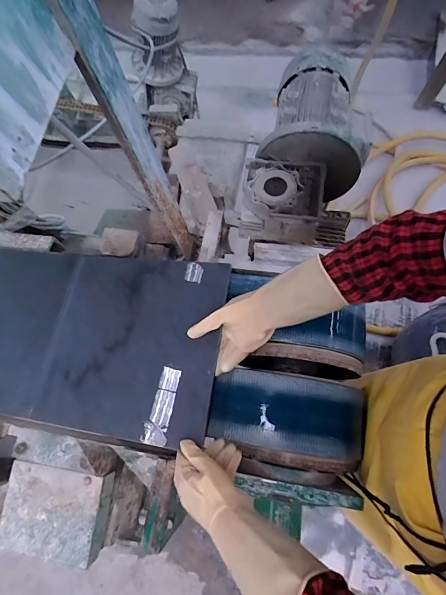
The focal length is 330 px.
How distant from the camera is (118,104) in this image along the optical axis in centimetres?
35.0

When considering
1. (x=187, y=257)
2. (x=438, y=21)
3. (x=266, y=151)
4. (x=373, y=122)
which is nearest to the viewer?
(x=266, y=151)

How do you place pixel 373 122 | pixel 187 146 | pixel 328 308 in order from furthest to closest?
1. pixel 373 122
2. pixel 187 146
3. pixel 328 308

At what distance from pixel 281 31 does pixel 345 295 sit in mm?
2575

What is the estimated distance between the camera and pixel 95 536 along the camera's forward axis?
838 mm

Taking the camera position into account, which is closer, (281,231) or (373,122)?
(281,231)

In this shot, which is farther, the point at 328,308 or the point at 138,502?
the point at 138,502

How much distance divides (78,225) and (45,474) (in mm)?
1232

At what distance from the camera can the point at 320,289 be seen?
17.13 inches

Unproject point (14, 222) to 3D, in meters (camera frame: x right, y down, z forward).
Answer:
(-0.448, -0.161, 0.704)

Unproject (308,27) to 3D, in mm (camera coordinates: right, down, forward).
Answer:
(582, -1834, 2227)

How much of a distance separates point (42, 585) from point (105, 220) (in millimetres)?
1307

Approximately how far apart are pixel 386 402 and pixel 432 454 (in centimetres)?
17.6

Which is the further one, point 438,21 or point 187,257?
point 438,21

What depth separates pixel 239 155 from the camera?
106.4 centimetres

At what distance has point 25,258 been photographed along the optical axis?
2.116 ft

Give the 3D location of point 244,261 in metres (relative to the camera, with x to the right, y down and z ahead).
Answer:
(0.043, -0.072, 0.662)

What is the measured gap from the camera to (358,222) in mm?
1496

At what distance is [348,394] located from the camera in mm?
549

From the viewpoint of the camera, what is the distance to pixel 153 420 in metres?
0.505

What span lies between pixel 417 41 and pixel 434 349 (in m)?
2.251

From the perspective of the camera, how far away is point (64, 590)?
1133 millimetres

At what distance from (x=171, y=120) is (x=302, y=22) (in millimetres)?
1637
